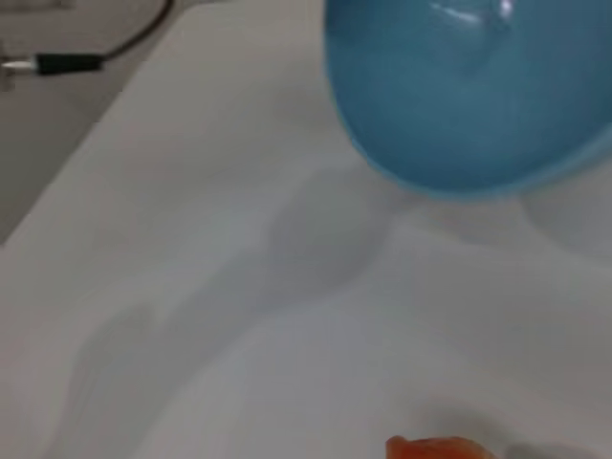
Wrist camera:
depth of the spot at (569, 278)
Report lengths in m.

It's 0.270 metres away.

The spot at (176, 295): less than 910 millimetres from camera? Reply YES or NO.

YES

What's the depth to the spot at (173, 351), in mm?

Approximately 394 millimetres.

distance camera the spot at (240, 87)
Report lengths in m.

Roughly 0.543 metres from the viewpoint.

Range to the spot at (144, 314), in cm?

It's about 43.5 centimetres away.

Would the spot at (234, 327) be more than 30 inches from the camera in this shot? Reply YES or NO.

NO

